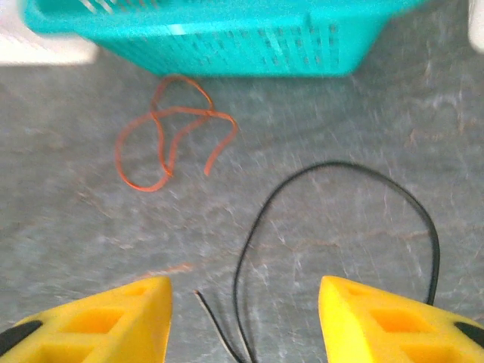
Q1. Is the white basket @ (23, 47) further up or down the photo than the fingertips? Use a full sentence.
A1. The white basket @ (23, 47) is further up in the photo.

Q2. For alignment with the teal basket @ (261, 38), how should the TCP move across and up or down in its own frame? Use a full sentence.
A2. In gripper coordinates, pointing the fingers straight at the teal basket @ (261, 38) calls for a shift of 10 millimetres right and 71 millimetres up.

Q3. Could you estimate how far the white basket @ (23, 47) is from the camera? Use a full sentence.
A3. The camera's distance to the white basket @ (23, 47) comes out to 286 millimetres.

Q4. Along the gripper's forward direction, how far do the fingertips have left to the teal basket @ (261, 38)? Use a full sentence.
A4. The teal basket @ (261, 38) lies ahead of the gripper tips, along the gripper axis, by 135 millimetres.

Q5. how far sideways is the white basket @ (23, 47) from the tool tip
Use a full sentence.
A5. The arm's lateral step to align the jaws with the white basket @ (23, 47) is 217 millimetres left.

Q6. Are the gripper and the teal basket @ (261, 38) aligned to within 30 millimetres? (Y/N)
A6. N

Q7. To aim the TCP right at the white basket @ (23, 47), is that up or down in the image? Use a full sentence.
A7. Per the wrist feed, pointing the jaws at the white basket @ (23, 47) needs a move up.

